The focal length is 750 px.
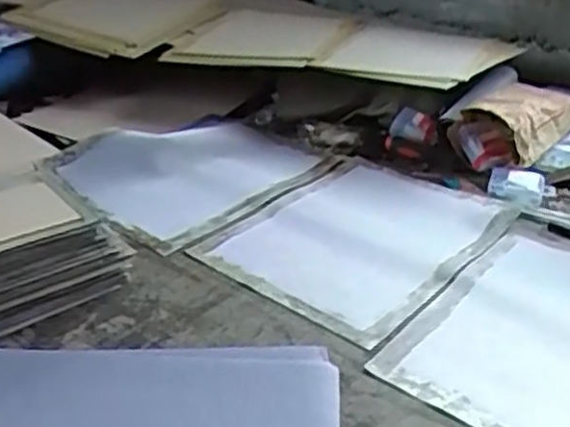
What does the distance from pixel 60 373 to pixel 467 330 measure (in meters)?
0.39

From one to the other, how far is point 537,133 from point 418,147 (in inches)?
6.55

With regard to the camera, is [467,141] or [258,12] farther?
[258,12]

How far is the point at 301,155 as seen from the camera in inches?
42.34

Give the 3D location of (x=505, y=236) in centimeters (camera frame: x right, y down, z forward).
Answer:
(26.6, 2.7, 90.0)

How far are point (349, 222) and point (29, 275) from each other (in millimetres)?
374

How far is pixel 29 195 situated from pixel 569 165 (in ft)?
2.40

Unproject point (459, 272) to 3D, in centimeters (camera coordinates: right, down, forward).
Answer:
(19.4, 6.6, 83.0)

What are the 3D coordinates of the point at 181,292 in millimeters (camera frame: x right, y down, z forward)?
(-108, 83, 785)

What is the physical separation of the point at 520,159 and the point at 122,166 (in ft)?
1.74

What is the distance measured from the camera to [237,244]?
86.9 cm

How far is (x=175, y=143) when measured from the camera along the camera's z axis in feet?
3.38

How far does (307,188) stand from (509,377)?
1.354 feet

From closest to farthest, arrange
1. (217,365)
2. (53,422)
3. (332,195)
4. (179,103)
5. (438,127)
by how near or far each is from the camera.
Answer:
(53,422) < (217,365) < (332,195) < (438,127) < (179,103)

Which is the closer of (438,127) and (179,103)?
(438,127)

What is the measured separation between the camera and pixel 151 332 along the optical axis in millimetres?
728

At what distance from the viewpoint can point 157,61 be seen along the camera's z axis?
45.50 inches

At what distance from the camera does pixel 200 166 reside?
3.354 ft

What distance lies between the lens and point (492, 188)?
38.25 inches

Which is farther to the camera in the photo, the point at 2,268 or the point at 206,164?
the point at 206,164

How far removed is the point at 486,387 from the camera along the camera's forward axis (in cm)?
66.9

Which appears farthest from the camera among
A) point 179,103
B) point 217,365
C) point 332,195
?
point 179,103

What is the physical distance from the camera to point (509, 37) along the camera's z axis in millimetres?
1368
